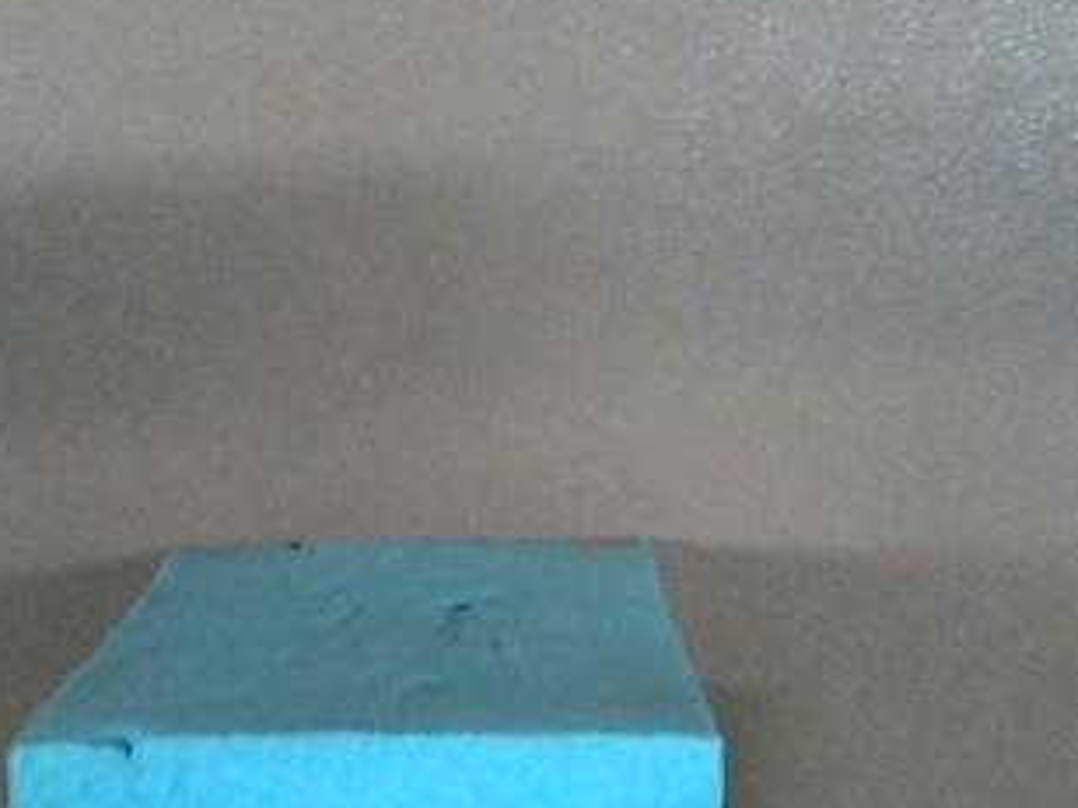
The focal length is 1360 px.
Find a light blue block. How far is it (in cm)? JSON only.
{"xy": [365, 725], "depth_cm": 11.1}
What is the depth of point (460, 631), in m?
0.135
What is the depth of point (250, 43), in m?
0.161
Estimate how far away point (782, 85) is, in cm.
16.1
